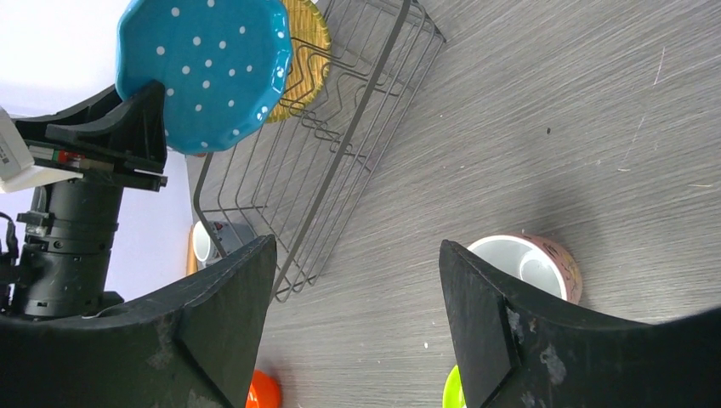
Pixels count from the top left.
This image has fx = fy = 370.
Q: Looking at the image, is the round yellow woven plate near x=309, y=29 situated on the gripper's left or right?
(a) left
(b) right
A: (a) left
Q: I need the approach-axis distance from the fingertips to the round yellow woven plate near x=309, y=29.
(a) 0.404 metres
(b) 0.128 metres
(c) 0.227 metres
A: (a) 0.404 metres
